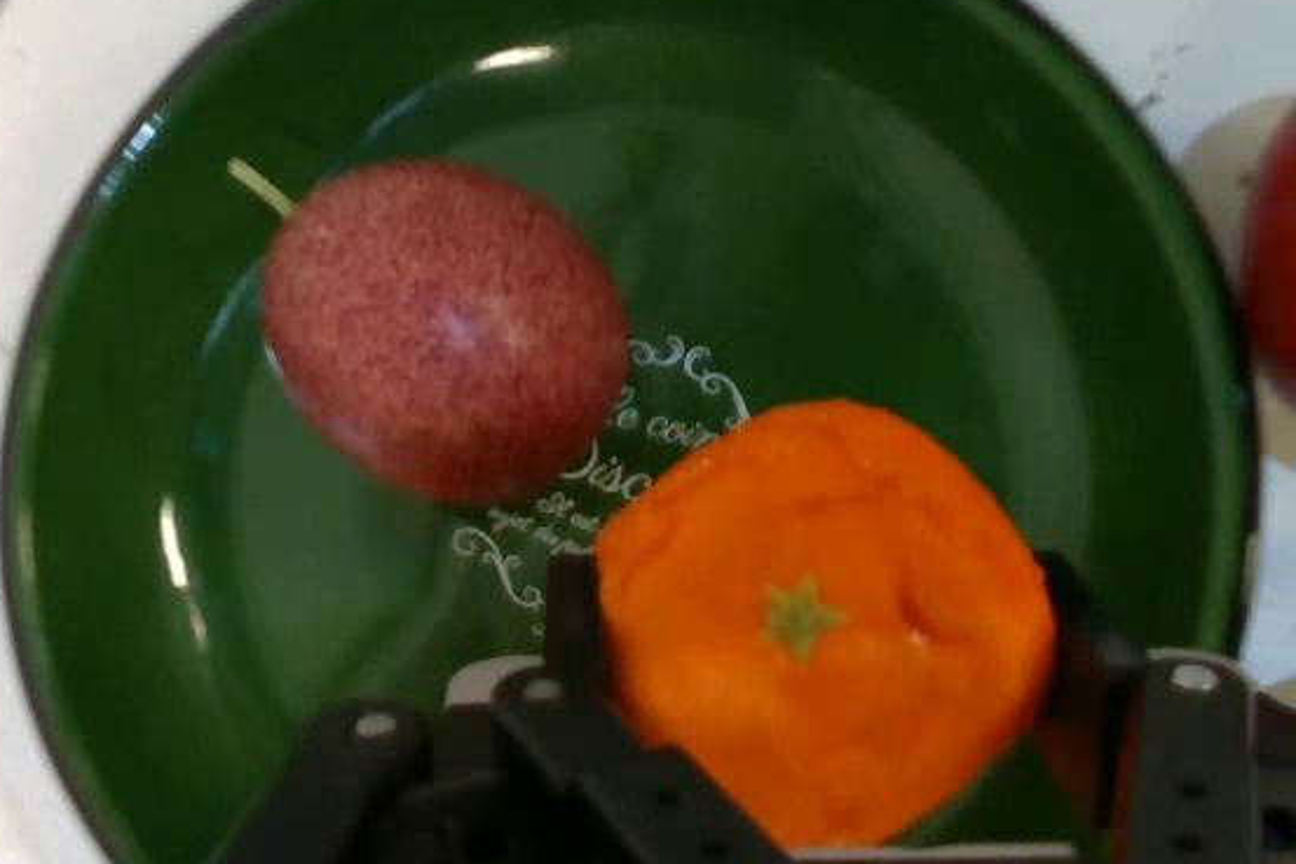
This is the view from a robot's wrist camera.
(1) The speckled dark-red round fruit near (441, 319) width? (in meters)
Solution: Close to 0.064 meters.
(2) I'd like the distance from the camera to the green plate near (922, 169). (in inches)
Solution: Depth: 10.6 inches.
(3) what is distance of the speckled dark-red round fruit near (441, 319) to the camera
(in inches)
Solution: The camera is 8.9 inches from the speckled dark-red round fruit near (441, 319).
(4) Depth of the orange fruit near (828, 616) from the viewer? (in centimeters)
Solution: 15.6 centimeters, roughly.
